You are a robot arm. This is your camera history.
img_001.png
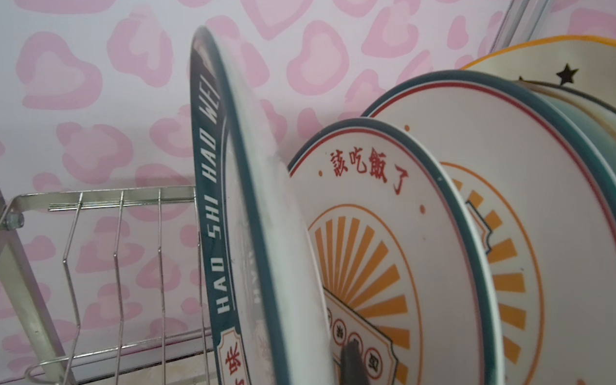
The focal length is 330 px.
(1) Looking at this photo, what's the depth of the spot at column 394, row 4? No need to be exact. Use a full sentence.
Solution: The distance from the camera to the spot at column 394, row 4 is 34 centimeters.
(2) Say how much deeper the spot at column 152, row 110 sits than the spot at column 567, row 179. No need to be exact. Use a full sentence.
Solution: Along the optical axis, the spot at column 152, row 110 is offset behind the spot at column 567, row 179 by 21 centimeters.
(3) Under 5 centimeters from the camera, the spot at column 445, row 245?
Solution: Nope.
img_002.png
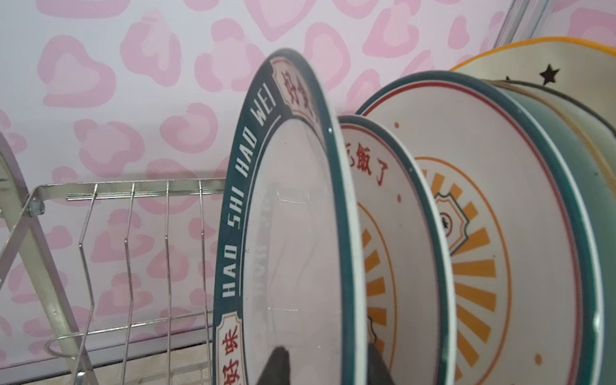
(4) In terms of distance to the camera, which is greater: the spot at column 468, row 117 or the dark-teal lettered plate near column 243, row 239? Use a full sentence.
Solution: When the spot at column 468, row 117 and the dark-teal lettered plate near column 243, row 239 are compared by camera distance, the farther is the dark-teal lettered plate near column 243, row 239.
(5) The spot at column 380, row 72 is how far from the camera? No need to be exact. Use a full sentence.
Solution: In this image, the depth of the spot at column 380, row 72 is roughly 39 centimeters.
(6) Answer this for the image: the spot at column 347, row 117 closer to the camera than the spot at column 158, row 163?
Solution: Yep.
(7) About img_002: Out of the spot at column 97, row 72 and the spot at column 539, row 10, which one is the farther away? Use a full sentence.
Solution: Of the spot at column 97, row 72 and the spot at column 539, row 10, the one with the larger depth is the spot at column 539, row 10.
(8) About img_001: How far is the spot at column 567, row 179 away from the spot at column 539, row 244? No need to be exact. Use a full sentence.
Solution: Going straight from the spot at column 567, row 179 to the spot at column 539, row 244 covers 3 centimeters.
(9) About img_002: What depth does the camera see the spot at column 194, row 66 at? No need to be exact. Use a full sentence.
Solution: The spot at column 194, row 66 lies at roughly 33 centimeters from the camera.
